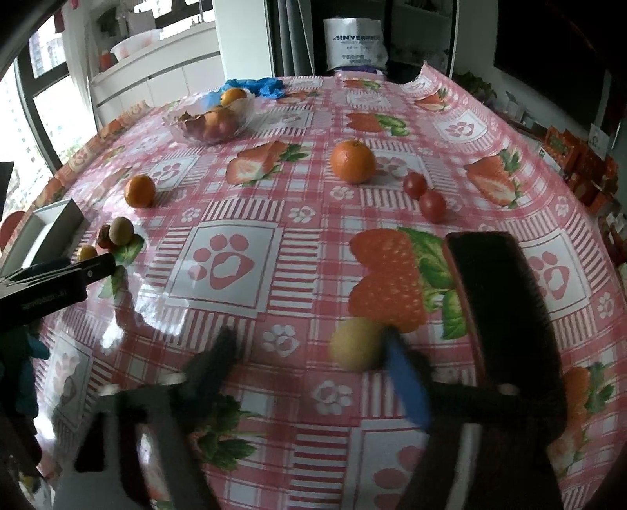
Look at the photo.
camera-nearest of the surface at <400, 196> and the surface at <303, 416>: The surface at <303, 416>
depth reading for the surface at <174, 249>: 163 mm
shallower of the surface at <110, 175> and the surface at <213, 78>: The surface at <110, 175>
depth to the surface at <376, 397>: 103 mm
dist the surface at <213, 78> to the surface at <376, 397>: 1552 mm
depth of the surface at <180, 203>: 195 mm
